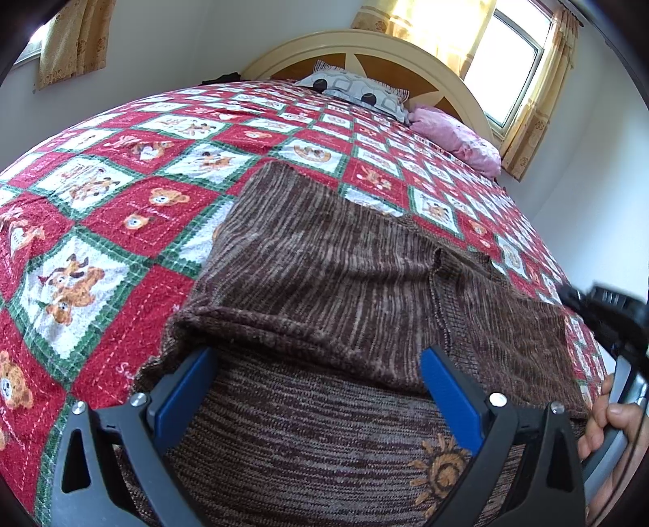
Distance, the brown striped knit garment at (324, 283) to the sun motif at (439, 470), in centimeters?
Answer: roughly 13.1 centimeters
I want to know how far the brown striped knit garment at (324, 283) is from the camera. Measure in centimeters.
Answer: roughly 14.7 centimeters
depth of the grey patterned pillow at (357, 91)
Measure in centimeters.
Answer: roughly 101.8 centimeters
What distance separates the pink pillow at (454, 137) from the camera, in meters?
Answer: roughly 0.981 meters
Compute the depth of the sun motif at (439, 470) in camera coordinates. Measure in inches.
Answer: roughly 3.6 inches
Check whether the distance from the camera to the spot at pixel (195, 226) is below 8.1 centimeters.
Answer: no
